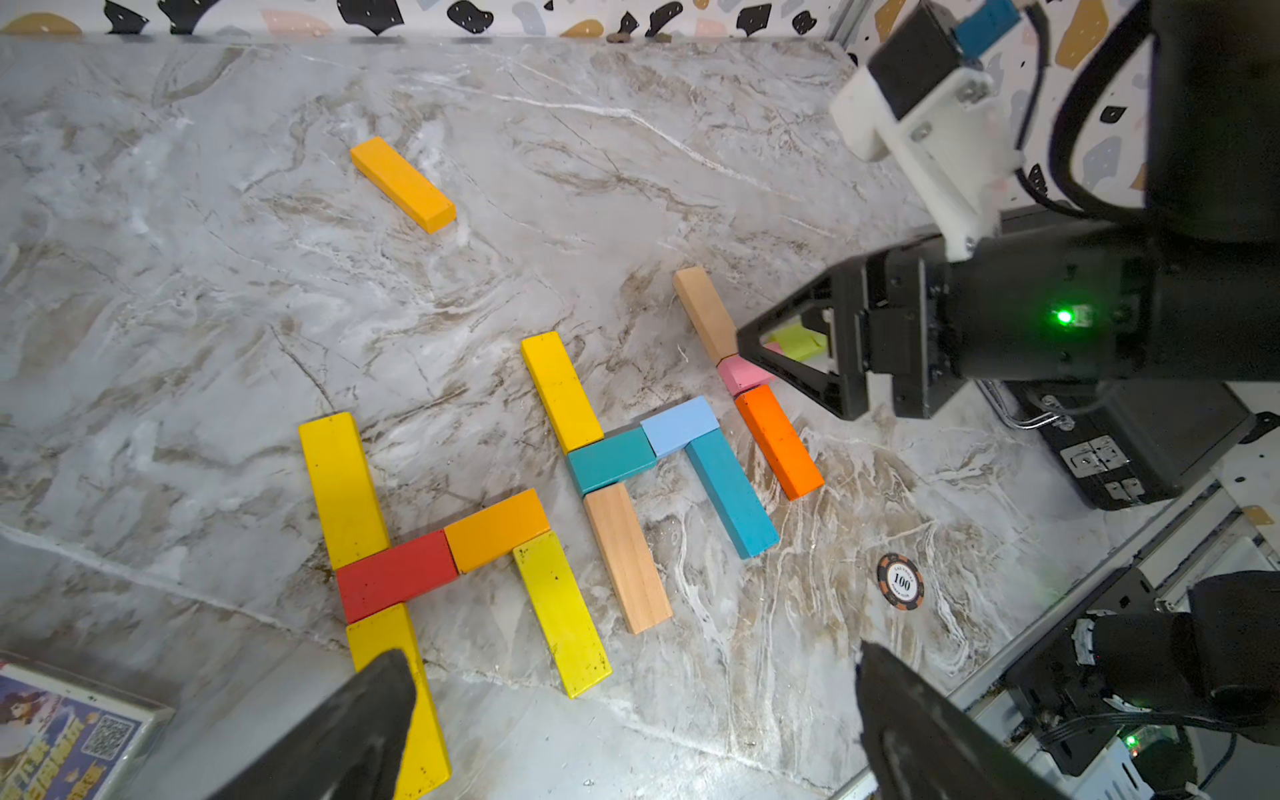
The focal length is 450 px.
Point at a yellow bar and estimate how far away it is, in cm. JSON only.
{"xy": [562, 612], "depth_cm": 27.7}
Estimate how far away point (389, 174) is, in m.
0.372
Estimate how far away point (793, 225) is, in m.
0.494
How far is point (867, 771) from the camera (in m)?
0.296
